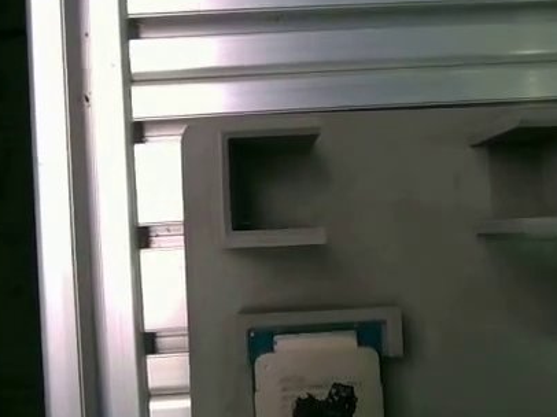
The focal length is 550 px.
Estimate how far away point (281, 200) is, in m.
0.203
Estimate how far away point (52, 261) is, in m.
0.203
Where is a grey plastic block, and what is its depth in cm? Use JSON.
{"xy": [554, 162], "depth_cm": 19.5}
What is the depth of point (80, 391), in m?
0.203
